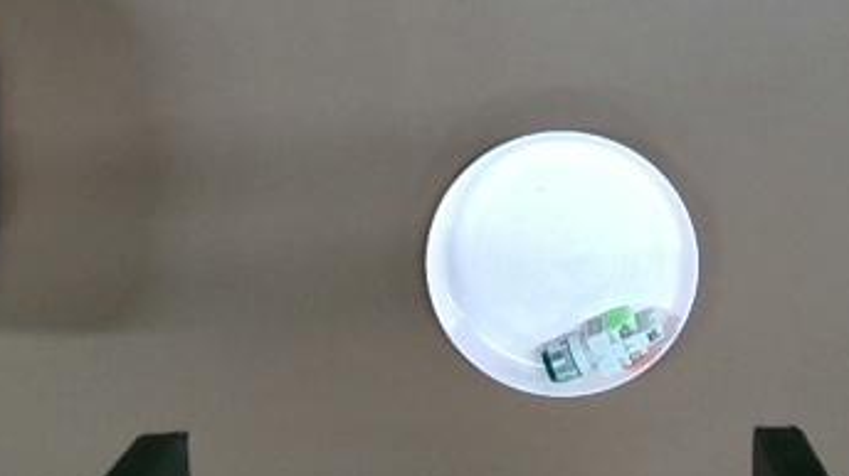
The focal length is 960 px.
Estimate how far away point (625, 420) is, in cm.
67.5
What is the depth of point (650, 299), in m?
0.66
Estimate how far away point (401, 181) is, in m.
0.66
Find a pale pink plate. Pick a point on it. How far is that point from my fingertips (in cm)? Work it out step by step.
Where the fingertips would meet: at (473, 447), depth ~ 16.4 cm
Pale pink plate: at (544, 220), depth ~ 65.8 cm
Ahead = object depth - fingertip depth = 65.8 - 16.4 = 49.4 cm
Right of the fingertips ~ 1.6 cm
Down from the fingertips ~ 2.3 cm
Straight-line distance = sqrt(ahead**2 + right**2 + down**2) = sqrt(49.4**2 + 1.6**2 + 2.3**2) = 49.5 cm
